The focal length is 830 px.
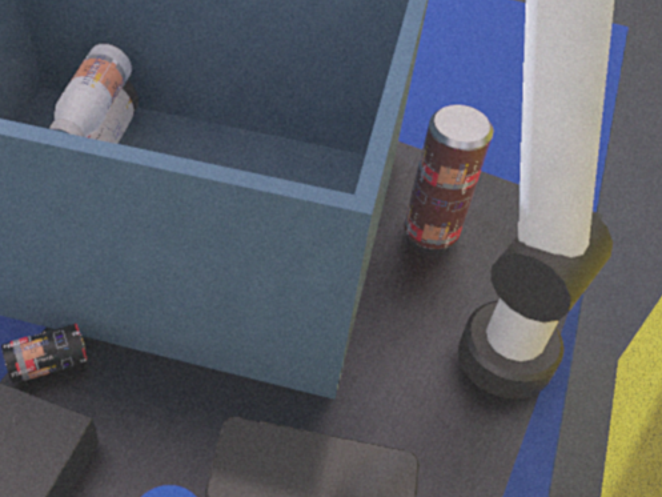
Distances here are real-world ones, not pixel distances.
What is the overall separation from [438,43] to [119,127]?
1.333ft

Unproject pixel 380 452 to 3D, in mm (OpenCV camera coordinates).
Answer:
(37, 156, 633)

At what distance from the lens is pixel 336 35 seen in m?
0.757

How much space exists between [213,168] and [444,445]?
29.4 centimetres

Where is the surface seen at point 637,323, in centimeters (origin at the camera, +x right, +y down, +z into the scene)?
(56.1, 13.8, 157.1)

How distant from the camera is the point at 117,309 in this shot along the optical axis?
0.641m

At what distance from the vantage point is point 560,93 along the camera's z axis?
499 mm

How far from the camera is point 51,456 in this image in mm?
569

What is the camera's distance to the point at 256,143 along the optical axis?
2.796 feet

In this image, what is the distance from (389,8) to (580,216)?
0.274m

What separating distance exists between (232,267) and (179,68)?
32.8 cm

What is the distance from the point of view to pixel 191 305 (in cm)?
61.5

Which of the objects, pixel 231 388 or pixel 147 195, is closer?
pixel 147 195

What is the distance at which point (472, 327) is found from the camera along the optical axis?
0.686m

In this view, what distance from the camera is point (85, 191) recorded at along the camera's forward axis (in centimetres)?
54.3

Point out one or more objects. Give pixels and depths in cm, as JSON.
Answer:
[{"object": "battery", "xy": [44, 353], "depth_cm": 63.4}, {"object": "bottle", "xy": [92, 91], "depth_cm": 73.3}, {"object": "can", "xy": [446, 176], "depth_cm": 70.9}]

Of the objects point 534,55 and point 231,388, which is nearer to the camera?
point 534,55
